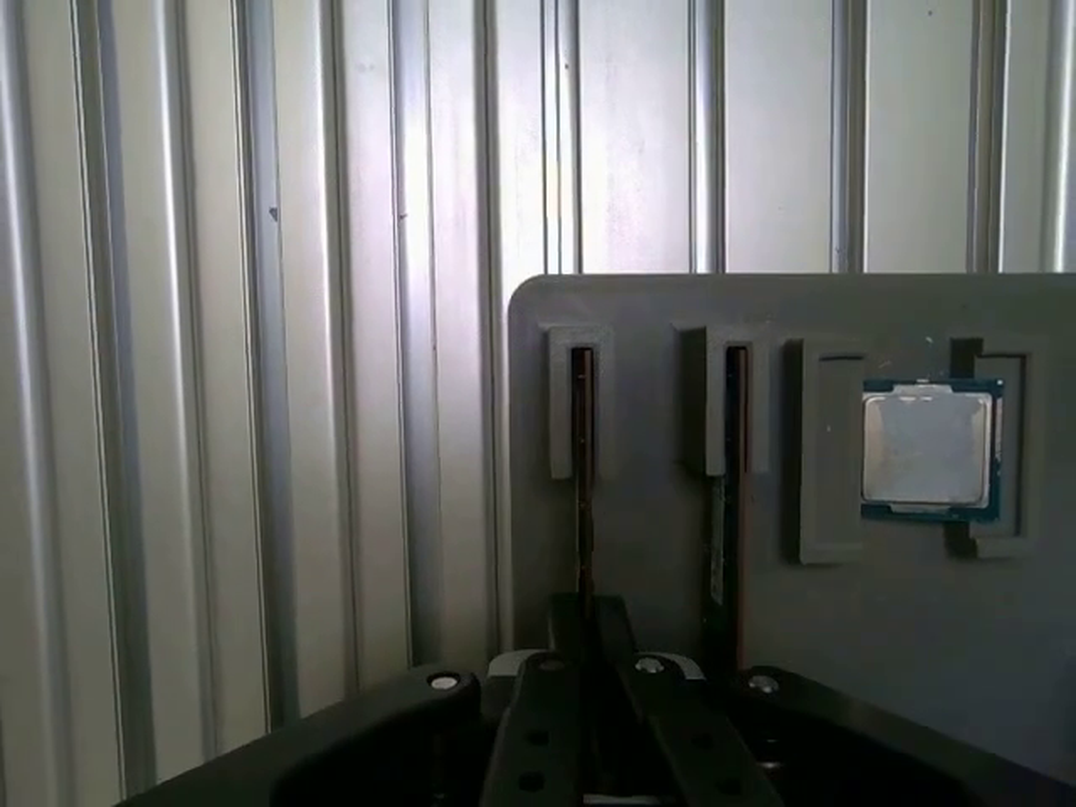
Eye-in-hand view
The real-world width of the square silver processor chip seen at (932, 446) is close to 3.3 cm.
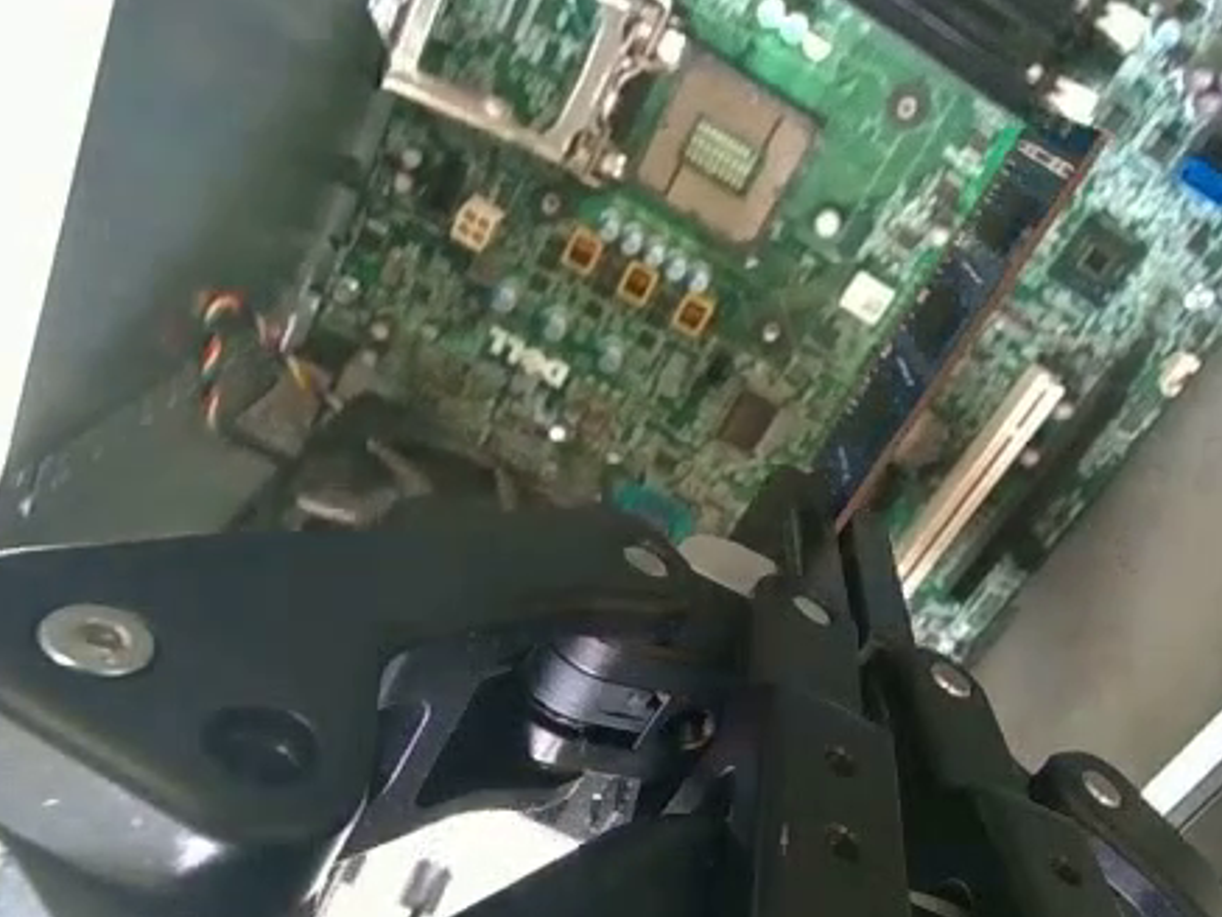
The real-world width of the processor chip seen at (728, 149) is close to 3.9 cm.
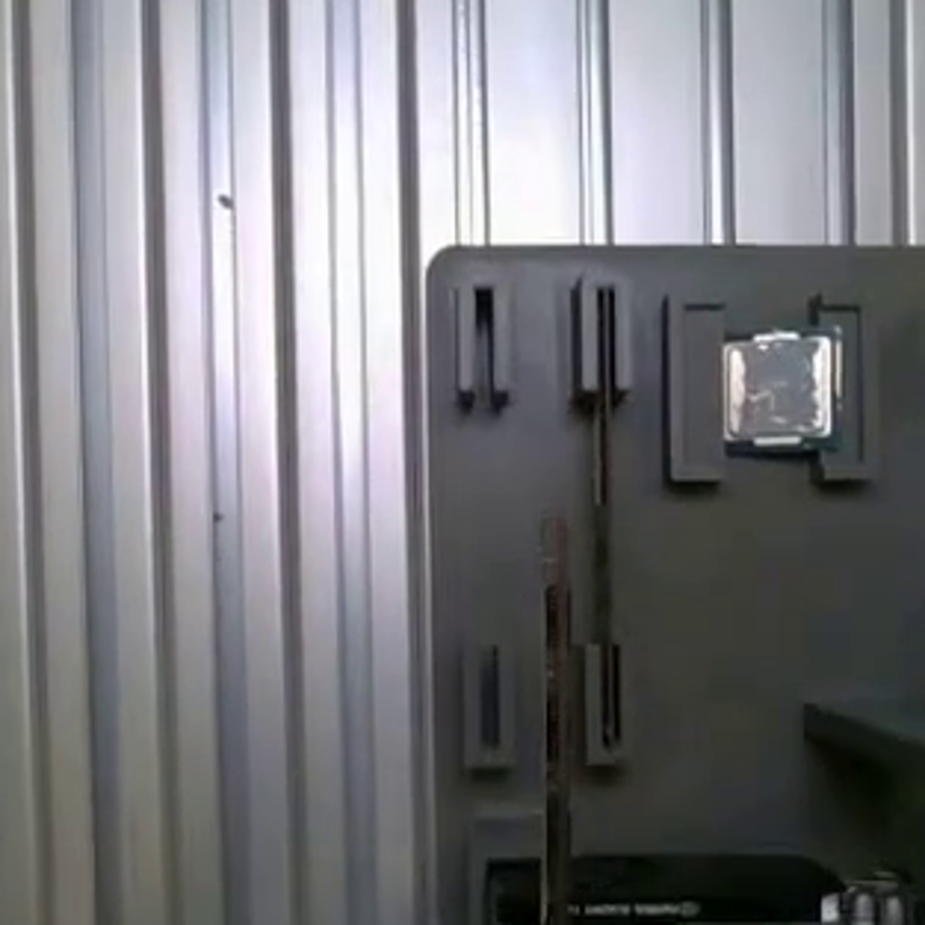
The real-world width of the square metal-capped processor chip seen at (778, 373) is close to 3.3 cm.
